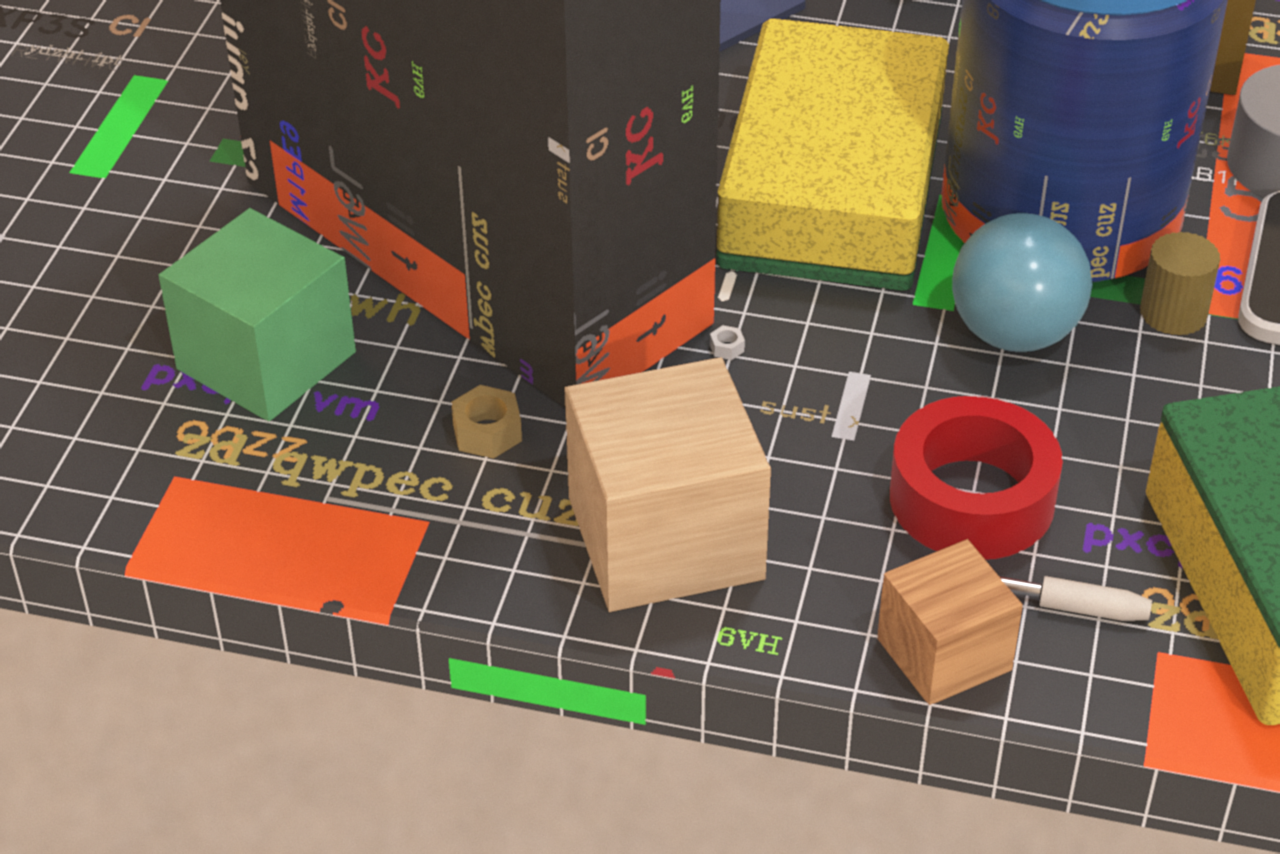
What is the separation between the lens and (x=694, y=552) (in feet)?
2.19

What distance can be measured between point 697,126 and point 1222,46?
9.21 inches

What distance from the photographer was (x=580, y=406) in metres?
0.67

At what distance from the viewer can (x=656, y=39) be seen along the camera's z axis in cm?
66.4

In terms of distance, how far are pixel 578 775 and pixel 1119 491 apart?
0.85 m

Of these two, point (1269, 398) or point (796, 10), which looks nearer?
point (1269, 398)

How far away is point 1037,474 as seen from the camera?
68.8 centimetres

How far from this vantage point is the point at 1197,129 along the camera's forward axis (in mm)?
750

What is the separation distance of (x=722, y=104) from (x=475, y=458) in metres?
0.19

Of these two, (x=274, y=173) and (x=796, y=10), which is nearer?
(x=274, y=173)

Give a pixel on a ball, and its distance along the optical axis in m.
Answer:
(1021,282), 0.723 m

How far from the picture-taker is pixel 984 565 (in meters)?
0.65

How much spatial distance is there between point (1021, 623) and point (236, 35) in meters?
0.31

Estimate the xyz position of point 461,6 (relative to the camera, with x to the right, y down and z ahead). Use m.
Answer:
(-0.049, -0.117, 0.663)

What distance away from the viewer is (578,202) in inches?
26.62

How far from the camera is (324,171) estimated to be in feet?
2.53

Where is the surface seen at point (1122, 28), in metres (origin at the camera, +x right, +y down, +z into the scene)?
(0.142, -0.117, 0.702)

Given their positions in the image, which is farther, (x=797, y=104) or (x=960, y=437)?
(x=797, y=104)
